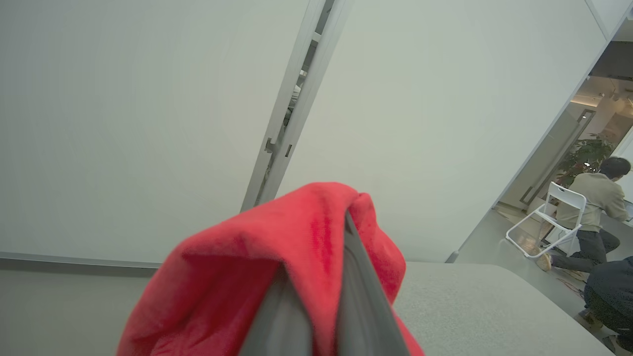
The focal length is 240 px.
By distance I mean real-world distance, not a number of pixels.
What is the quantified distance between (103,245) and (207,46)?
1.771ft

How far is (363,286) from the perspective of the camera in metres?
0.062

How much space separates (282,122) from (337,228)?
541 millimetres

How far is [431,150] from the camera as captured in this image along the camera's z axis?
774mm

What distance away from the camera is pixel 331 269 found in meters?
0.067

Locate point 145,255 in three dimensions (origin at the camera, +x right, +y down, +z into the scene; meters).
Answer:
(-0.450, 0.205, 0.631)

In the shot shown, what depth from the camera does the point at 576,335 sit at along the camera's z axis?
0.598 m

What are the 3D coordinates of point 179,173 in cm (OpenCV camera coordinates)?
(-31.9, -1.0, 56.3)

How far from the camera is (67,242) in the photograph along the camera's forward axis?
0.547 m

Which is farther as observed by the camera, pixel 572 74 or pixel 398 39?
pixel 572 74

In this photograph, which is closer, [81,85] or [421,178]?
[81,85]

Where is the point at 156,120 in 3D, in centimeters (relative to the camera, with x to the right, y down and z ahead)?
(-33.1, -11.9, 49.7)

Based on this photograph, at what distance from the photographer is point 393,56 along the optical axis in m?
0.587

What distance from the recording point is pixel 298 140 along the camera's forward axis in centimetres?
62.1

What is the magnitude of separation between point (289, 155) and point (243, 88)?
19.6 cm

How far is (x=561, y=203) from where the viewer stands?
223.3 cm

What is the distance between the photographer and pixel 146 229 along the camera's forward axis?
0.598m

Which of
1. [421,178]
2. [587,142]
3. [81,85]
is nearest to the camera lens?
[81,85]

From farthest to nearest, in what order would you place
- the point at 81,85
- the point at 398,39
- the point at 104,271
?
the point at 104,271 → the point at 398,39 → the point at 81,85

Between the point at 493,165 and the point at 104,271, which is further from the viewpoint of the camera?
the point at 493,165

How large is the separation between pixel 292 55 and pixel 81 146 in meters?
0.470

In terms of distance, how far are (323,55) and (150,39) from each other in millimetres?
340

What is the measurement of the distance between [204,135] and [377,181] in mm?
508
